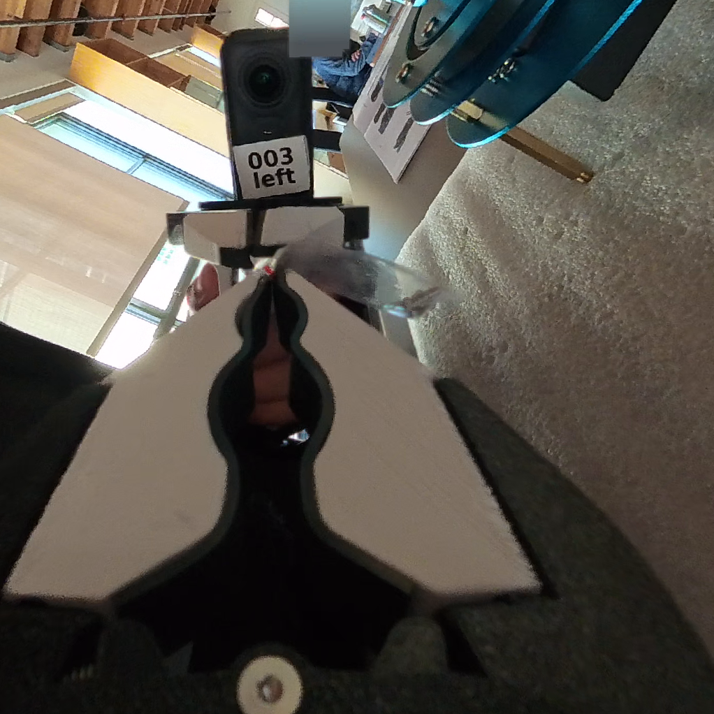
(1) Between the surface at x=485, y=579 and the surface at x=77, y=170, what's closest to the camera?
(A) the surface at x=485, y=579
(B) the surface at x=77, y=170
Solution: A
(2) The surface at x=66, y=474 is less than 4 inches from camera, true?
(A) Yes
(B) No
Solution: A
(3) If I'm looking through this camera, how far away is the surface at x=75, y=527?
(A) 2 inches
(B) 3 inches
Solution: B
(4) Determine whether the surface at x=18, y=41 is positioned farther from the camera than the surface at x=644, y=91.
(A) No
(B) Yes
Solution: B
